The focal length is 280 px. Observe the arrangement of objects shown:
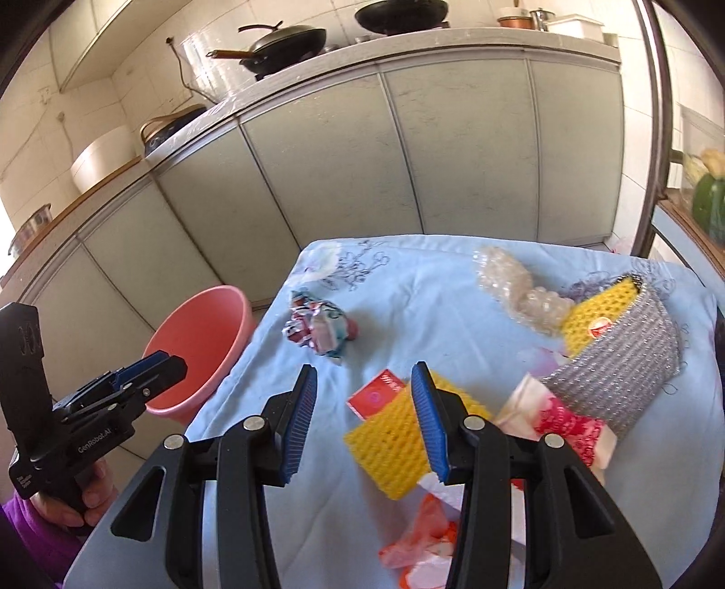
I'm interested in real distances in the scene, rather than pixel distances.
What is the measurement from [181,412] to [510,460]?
318 millimetres

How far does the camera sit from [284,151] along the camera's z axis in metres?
0.66

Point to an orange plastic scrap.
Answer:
(421,539)

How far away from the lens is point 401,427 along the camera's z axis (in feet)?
0.50

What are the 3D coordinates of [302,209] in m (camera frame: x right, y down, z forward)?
(-0.179, -0.268, 0.792)

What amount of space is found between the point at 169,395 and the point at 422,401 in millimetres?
427

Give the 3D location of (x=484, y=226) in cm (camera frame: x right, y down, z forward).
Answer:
(37.9, -22.7, 79.6)

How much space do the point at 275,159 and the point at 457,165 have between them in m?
0.50

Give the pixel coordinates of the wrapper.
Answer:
(319, 328)

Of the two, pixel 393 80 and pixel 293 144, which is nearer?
pixel 393 80

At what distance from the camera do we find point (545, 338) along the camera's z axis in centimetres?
19.9

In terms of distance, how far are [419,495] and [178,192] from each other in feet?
3.28

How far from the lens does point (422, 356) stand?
0.23 m

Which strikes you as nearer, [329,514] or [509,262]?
[329,514]

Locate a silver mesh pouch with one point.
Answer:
(630, 362)

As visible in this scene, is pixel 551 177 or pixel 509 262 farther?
pixel 551 177

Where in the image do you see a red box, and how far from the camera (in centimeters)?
(375, 394), 19.2 centimeters

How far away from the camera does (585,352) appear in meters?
0.15

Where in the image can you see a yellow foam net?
(394, 448)

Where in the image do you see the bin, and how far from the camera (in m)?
[199,349], 0.430 m

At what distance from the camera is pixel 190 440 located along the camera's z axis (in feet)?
0.71

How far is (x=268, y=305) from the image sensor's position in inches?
43.00

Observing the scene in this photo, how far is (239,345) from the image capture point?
292mm
